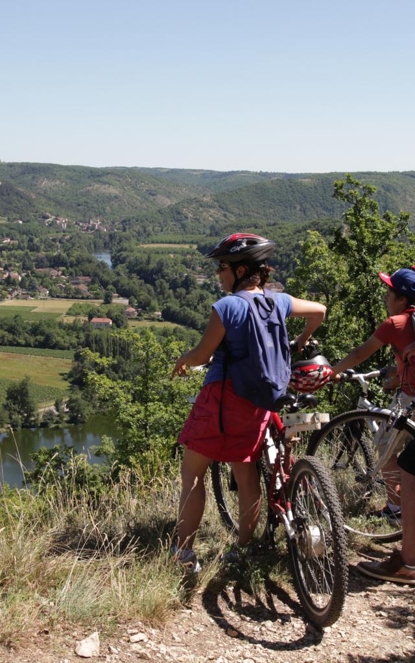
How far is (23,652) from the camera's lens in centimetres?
206

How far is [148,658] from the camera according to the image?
7.06 ft

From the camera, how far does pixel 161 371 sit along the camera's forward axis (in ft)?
65.5

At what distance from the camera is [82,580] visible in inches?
96.4

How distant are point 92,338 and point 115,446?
182 ft

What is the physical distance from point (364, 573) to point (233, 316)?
4.56ft

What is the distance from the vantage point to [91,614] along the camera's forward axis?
2.28m

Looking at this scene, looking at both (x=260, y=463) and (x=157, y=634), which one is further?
(x=260, y=463)

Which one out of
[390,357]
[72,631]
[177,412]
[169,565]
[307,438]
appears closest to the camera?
[72,631]

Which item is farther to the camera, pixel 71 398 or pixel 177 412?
pixel 71 398

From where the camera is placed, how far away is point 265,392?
250cm

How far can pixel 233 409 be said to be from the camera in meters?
2.61

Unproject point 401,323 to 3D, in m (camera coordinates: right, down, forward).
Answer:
(0.91, -0.04, 2.96)

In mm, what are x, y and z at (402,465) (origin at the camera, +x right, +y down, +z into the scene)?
(834, 573, 2693)

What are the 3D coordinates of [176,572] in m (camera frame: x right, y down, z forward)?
(-0.13, 1.02, 2.65)

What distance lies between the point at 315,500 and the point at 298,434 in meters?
0.70

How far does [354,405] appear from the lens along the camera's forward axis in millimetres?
14742

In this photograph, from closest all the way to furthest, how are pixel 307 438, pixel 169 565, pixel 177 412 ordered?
pixel 169 565
pixel 307 438
pixel 177 412

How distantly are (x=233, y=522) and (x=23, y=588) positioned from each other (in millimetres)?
1165

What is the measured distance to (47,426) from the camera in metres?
52.9

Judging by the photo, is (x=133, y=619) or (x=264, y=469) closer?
(x=133, y=619)

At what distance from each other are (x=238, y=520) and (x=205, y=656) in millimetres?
959

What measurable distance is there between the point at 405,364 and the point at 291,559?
1.08m
